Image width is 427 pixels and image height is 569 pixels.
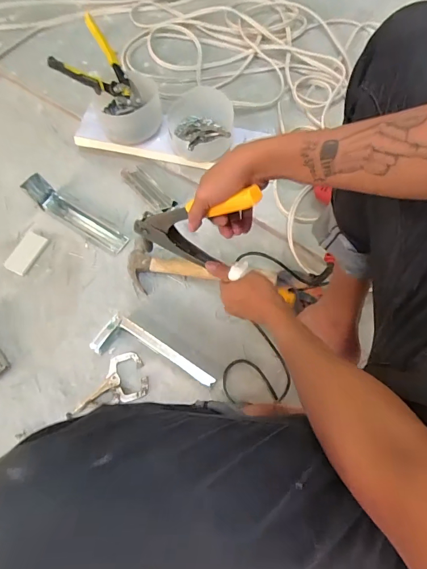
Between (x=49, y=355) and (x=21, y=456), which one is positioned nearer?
(x=21, y=456)

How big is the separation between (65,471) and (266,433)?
0.149m

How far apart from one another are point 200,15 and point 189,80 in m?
0.226

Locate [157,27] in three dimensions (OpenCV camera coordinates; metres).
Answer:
(-0.153, -0.696, 0.955)

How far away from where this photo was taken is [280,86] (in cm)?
90.4

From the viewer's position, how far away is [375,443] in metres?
0.261

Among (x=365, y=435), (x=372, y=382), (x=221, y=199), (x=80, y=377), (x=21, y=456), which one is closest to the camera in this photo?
(x=21, y=456)

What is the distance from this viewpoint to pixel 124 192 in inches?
31.98

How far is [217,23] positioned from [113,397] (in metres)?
0.987

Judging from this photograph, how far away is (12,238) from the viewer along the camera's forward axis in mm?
772

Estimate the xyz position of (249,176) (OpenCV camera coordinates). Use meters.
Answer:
(0.042, -0.126, 0.412)

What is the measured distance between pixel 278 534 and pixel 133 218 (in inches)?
26.84

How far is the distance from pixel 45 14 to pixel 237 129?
0.636 metres

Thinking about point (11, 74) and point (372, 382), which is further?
point (11, 74)

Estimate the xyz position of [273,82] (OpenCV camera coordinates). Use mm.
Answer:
(156, -522, 911)

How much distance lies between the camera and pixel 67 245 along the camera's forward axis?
0.772 m

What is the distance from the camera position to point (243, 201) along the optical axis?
417 millimetres

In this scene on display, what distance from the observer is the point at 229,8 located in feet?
3.174

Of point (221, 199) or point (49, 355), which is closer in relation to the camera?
point (221, 199)

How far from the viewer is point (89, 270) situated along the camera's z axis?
763mm

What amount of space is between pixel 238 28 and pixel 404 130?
2.745 feet

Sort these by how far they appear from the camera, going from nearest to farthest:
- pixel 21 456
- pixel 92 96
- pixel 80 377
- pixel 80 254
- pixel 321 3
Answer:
1. pixel 21 456
2. pixel 80 377
3. pixel 80 254
4. pixel 92 96
5. pixel 321 3

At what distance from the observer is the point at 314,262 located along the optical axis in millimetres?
753
